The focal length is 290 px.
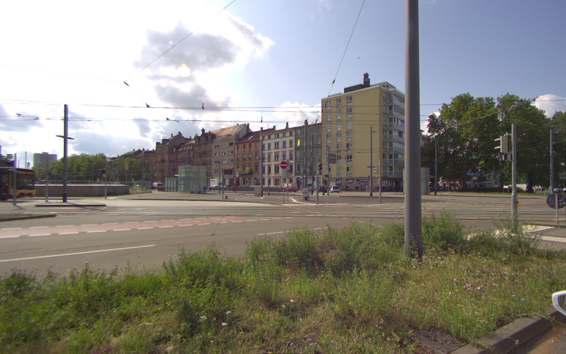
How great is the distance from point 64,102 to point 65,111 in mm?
618

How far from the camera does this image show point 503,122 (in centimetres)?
5673

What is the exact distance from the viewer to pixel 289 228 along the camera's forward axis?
9833 mm

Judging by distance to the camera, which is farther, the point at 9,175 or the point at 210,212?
the point at 9,175

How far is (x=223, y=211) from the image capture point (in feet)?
49.4

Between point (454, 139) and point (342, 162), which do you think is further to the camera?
point (342, 162)

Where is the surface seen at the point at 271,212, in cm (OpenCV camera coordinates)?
(-70, 164, 1482)

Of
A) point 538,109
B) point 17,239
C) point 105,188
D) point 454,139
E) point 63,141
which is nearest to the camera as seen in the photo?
point 17,239

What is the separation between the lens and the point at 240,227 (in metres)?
10.0

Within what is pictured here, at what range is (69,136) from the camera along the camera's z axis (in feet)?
73.7

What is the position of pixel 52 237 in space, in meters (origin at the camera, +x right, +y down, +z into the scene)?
(-6.34, 1.53, 7.92)

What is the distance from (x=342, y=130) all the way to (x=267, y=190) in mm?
33011

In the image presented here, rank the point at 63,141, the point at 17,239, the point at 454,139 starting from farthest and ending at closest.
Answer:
the point at 454,139
the point at 63,141
the point at 17,239

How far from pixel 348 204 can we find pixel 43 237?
55.3ft

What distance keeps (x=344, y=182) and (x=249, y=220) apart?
6034 cm

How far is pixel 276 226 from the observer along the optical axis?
33.3ft

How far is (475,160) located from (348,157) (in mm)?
26855

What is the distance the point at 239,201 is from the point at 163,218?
41.1 ft

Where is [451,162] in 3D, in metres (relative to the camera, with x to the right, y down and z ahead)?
(36.05, -3.55, 62.86)

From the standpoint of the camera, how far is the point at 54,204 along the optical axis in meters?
19.7

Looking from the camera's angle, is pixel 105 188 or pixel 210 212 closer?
pixel 210 212

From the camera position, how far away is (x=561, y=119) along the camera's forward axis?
2465 inches

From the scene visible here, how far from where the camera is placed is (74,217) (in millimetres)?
12164
